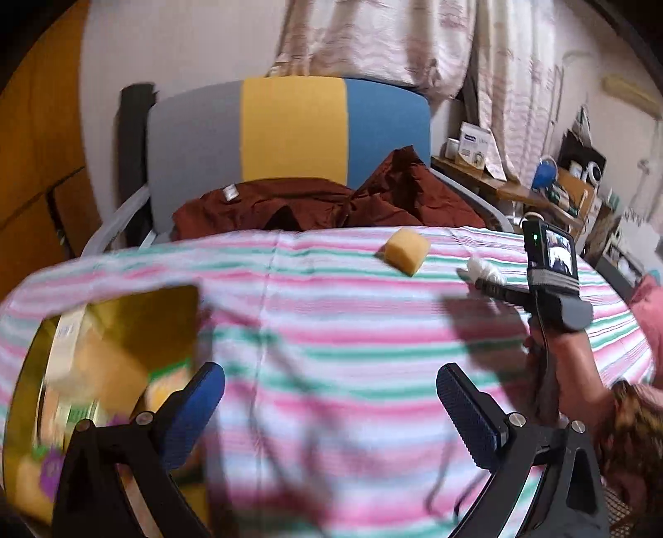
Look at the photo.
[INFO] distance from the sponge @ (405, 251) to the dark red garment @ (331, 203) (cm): 57
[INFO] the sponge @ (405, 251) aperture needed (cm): 6
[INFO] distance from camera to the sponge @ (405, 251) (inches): 14
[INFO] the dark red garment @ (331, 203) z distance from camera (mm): 846
